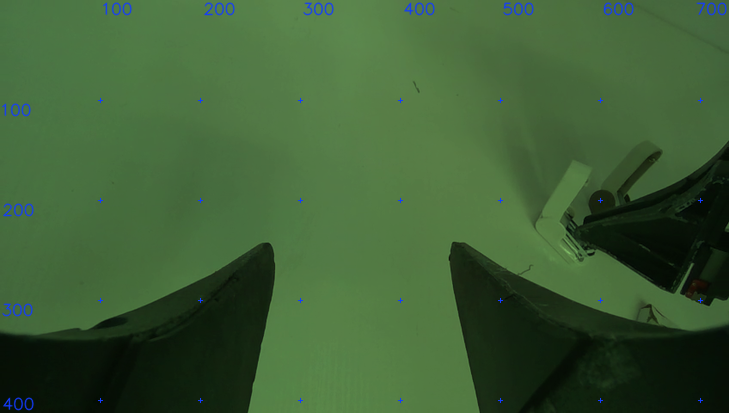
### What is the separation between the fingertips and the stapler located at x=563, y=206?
about 9.0 inches

